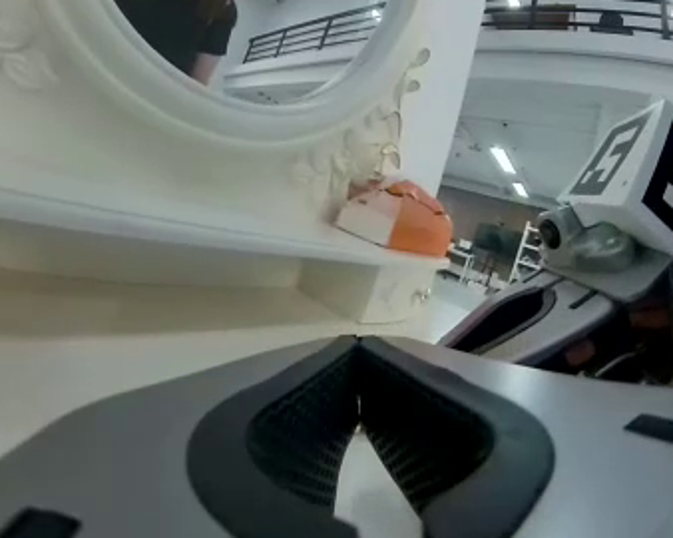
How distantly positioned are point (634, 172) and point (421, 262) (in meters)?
0.28

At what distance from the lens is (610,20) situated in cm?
150.5

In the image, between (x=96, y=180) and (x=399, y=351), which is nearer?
(x=399, y=351)

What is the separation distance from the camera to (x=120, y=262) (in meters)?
0.23

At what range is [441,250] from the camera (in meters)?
0.42

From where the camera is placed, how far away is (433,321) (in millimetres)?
426

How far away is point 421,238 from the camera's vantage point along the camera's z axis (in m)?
0.37

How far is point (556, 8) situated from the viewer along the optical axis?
1.77 meters

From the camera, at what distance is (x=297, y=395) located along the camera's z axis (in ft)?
0.26

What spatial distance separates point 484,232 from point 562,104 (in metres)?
2.04

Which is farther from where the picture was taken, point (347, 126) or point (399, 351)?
point (347, 126)

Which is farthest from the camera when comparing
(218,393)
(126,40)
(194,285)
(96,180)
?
(194,285)

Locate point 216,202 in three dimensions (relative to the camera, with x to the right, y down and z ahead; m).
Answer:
(-0.120, -0.062, 0.282)

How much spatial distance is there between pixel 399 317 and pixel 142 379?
291 mm

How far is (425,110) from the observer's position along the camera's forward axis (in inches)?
19.49

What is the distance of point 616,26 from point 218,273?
356.6cm

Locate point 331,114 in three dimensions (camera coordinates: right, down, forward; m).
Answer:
(-0.007, -0.181, 0.323)

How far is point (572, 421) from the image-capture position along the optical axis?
2.07 inches

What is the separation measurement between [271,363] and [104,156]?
0.719 ft

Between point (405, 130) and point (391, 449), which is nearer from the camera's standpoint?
point (391, 449)

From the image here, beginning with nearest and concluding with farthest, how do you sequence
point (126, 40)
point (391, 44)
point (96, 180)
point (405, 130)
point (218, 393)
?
point (218, 393), point (126, 40), point (96, 180), point (391, 44), point (405, 130)

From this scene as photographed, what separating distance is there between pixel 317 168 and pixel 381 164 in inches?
4.36

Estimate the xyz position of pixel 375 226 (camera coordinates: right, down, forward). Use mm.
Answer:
(46, -49, 349)
